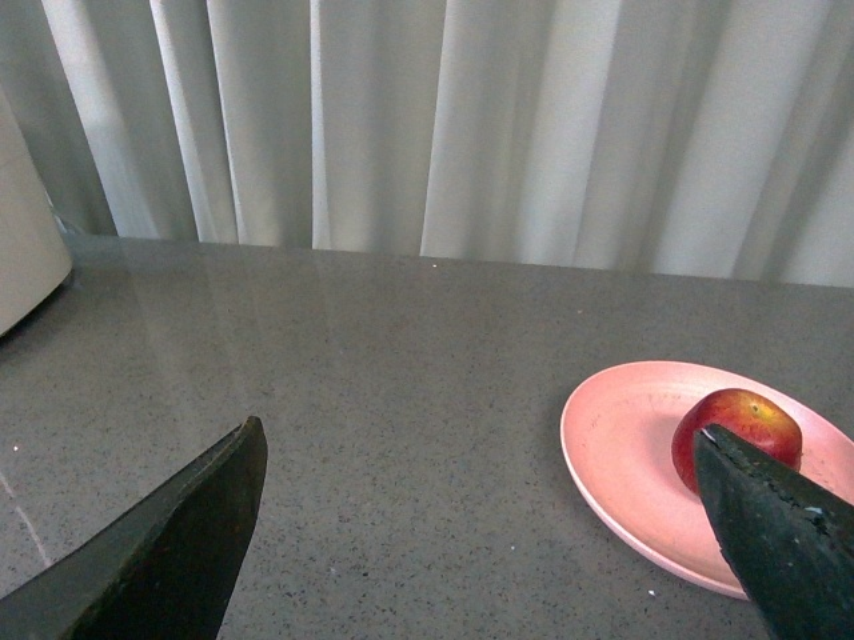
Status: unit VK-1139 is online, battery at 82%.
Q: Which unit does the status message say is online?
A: The status message says unit VK-1139 is online.
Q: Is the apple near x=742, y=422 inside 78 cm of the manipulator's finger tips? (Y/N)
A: Y.
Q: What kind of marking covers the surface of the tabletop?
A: The tabletop is covered in fine speckles.
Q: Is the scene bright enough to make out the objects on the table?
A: Yes, the lighting is bright enough to see the objects clearly.
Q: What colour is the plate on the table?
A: Pink
